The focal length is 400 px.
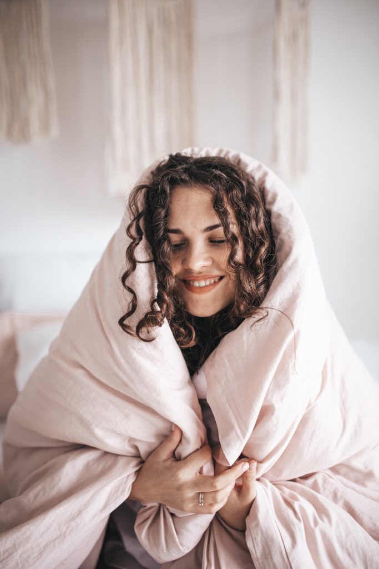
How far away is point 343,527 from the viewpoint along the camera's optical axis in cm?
71

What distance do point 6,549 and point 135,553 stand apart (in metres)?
0.28

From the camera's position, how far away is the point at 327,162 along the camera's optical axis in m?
1.50

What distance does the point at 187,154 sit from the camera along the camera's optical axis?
2.96 ft

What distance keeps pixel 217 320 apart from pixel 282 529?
0.43m

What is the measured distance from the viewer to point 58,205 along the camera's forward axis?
159 cm

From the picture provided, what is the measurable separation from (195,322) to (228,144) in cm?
85

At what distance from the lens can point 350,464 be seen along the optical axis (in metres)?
0.81

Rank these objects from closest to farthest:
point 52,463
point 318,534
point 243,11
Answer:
point 318,534
point 52,463
point 243,11

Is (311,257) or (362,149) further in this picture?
(362,149)

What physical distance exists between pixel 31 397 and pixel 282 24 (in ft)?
4.54

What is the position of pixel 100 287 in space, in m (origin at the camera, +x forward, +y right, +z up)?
(0.82, -0.18, -0.01)

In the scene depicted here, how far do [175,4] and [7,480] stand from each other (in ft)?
5.00

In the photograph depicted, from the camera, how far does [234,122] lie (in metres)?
1.50

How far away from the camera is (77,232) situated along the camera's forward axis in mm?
1607

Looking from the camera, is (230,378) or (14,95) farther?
(14,95)

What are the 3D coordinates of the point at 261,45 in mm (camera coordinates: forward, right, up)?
(1440, 262, 864)

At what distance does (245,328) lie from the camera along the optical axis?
77cm

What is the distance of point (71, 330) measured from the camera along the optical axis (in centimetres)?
86

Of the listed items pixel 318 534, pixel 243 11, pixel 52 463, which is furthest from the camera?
pixel 243 11

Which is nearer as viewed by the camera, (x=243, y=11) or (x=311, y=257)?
(x=311, y=257)

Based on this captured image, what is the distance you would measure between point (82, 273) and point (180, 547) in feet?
3.19

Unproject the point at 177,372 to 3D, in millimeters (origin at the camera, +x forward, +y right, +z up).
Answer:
(792, -23, -174)
